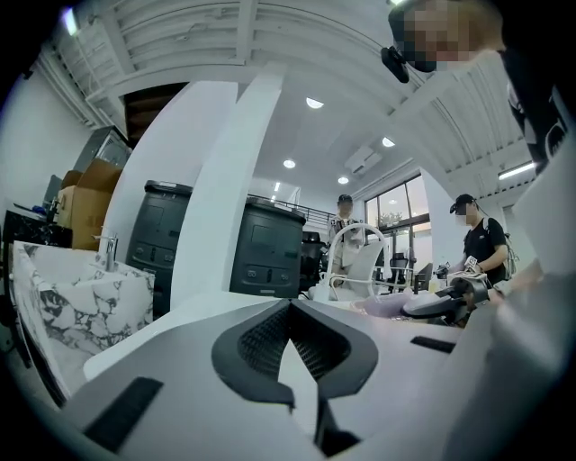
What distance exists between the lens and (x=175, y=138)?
1.006m

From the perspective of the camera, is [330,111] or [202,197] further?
[330,111]

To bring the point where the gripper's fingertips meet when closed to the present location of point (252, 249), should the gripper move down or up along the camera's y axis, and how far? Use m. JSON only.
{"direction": "down", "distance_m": 0.063}

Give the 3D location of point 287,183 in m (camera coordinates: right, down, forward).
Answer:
(0.042, -2.187, 6.019)

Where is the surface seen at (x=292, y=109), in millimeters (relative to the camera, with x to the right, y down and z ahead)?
(163, -3640, 3261)

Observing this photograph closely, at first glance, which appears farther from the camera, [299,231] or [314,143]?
[314,143]

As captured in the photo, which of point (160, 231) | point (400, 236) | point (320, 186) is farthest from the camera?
point (320, 186)

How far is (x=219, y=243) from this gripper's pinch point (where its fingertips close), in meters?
0.470

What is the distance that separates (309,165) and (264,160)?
5.978ft

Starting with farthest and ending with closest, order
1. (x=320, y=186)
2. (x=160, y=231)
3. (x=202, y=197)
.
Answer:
(x=320, y=186) → (x=160, y=231) → (x=202, y=197)

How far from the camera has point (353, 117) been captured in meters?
3.182

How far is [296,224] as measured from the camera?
99.1 cm

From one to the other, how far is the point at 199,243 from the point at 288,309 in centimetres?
50.5

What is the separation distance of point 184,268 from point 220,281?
0.152 m

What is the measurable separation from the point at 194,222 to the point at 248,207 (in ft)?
1.323

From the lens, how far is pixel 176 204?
0.760 m

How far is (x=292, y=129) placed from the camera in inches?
152.49

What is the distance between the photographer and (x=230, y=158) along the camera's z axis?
569 mm

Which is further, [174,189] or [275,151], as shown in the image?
[275,151]

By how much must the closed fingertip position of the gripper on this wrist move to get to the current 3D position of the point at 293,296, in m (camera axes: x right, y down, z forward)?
(0.042, 0.407, 0.781)

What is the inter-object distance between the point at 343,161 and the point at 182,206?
558.6 cm

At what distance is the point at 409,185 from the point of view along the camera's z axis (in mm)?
4002

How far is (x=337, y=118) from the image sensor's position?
3.327 metres

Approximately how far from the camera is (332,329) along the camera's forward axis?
0.202ft

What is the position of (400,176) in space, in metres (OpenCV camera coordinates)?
(4.476, -2.168, 4.228)

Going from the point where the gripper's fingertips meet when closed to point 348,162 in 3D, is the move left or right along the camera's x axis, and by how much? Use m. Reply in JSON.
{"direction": "right", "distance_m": 2.441}

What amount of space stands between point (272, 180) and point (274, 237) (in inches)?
216.78
